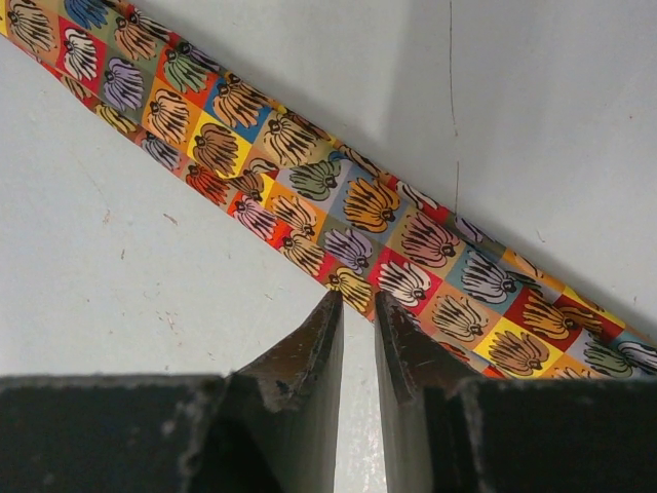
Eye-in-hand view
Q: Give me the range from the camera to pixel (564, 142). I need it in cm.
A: It's roughly 12.6 centimeters from the lens.
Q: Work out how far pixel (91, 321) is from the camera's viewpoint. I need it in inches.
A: It's roughly 9.4 inches from the lens.
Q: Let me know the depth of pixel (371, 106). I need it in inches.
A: It's roughly 5.7 inches from the lens.
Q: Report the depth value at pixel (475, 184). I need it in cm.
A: Close to 14.0 centimeters.
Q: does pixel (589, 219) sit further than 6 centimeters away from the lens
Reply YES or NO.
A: YES
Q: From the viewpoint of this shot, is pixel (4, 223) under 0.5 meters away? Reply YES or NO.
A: YES
